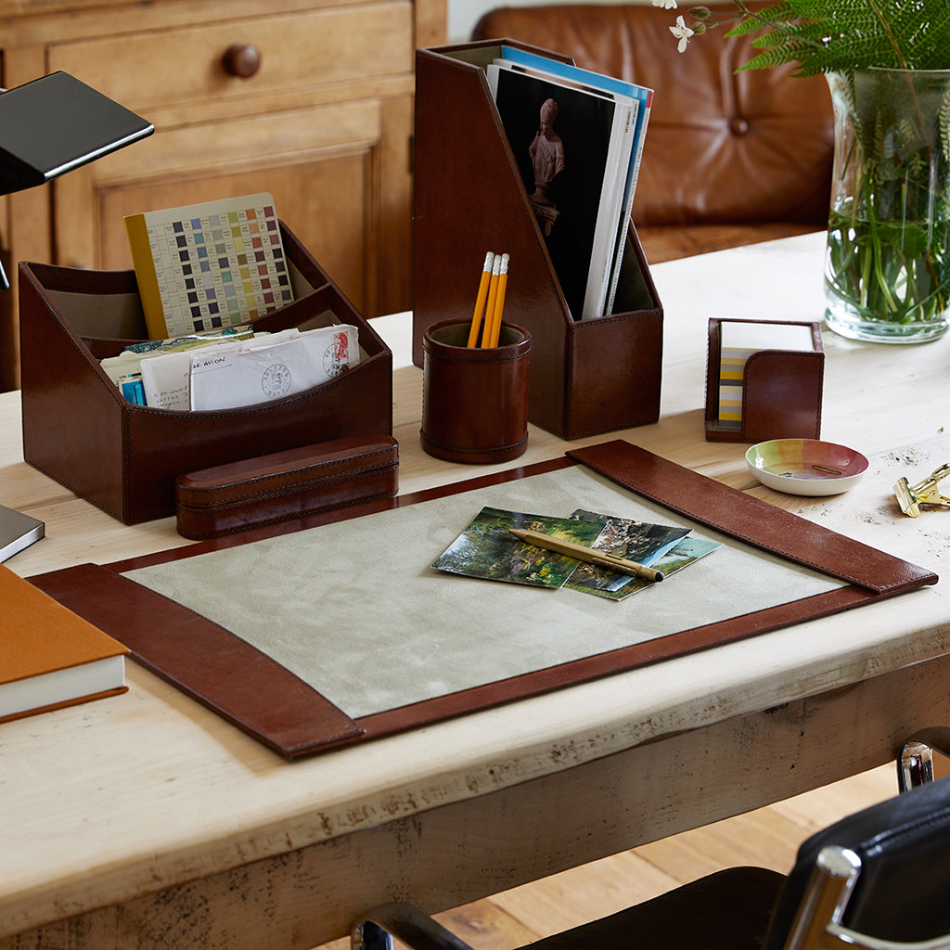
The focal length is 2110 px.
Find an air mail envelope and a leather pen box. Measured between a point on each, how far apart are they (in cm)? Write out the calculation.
Air mail envelope: pixel (271, 367), depth ≈ 178.2 cm
Leather pen box: pixel (285, 485), depth ≈ 173.1 cm
Gap in the image plane ≈ 10.0 cm
Depth gap = 178.2 - 173.1 = 5.1 cm
Total distance = √(gap in the image plane² + depth gap²) = √(10.0² + 5.1²) = 11.2 cm
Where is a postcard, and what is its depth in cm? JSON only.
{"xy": [514, 553], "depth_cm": 167.6}
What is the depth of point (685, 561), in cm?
166.6
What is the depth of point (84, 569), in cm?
164.9
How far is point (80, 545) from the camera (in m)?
1.70
